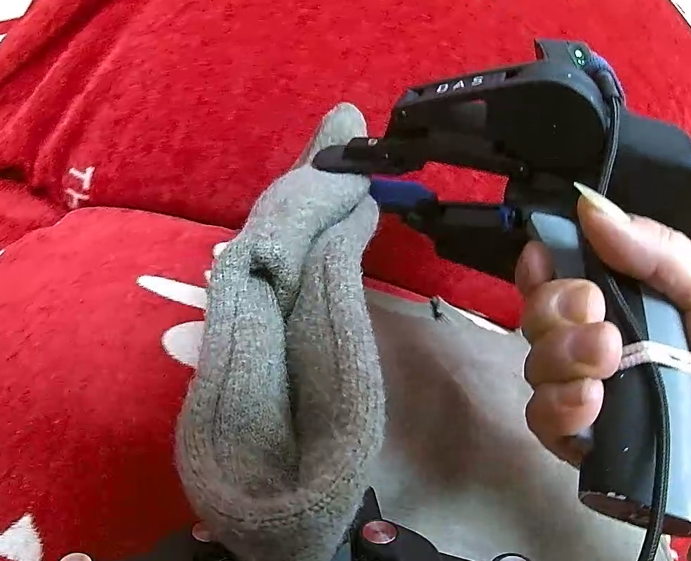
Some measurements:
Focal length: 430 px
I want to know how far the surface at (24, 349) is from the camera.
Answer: 17.9 cm.
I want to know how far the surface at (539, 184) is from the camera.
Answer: 15.8 cm.
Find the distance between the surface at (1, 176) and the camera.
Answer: 32.4 cm.
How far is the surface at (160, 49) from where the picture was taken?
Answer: 31.4 cm.
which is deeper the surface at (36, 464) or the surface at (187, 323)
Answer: The surface at (187, 323).
